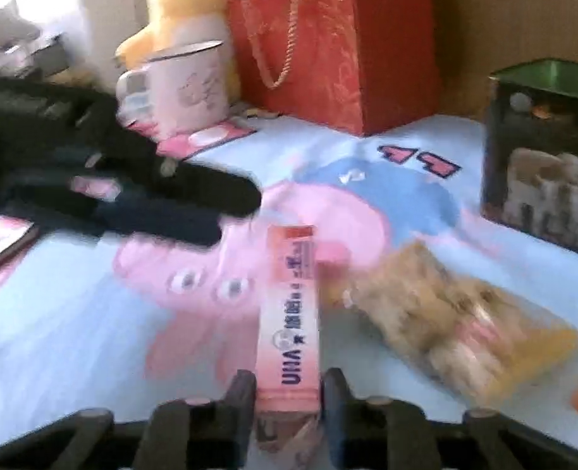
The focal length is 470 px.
Of the red gift bag at <343, 22> and the white mug at <187, 85>, which one is farther from the camera? The white mug is further away.
Of the surface at <73, 124> and the surface at <296, 459>, which one is farther from the camera? The surface at <296, 459> is further away.
Of the long pink snack stick pack at <291, 319> and the surface at <498, 212>, which one is farther from the camera? The surface at <498, 212> is further away.
Of the surface at <338, 21> and the surface at <155, 176>, which one is farther from the camera? The surface at <338, 21> is further away.
Of the surface at <433, 0> and the surface at <305, 314>, which one is farther from the camera? The surface at <433, 0> is further away.
If I drew a straight line from the surface at <433, 0> to the red gift bag at <343, 22>, how long would it be? Looks like 4.8 inches.
What's the distance between the white mug at <187, 85> and the long pink snack stick pack at <291, 319>? Around 14.3 inches, point to point.
